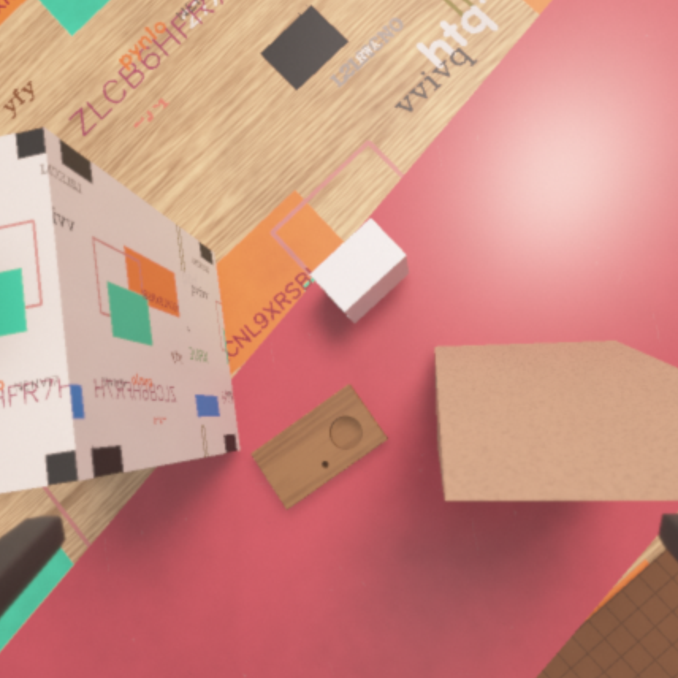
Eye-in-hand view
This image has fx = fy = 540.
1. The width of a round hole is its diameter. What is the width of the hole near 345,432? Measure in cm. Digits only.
2
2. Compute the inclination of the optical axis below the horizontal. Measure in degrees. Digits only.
77
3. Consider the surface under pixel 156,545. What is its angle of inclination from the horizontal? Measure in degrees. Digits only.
0
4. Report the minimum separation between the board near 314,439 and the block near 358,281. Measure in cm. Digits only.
4
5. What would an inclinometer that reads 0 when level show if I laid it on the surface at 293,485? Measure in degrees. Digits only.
0
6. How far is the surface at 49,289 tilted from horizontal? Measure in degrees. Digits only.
0
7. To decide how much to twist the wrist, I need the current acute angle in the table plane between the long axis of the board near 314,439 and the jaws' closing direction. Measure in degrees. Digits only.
35
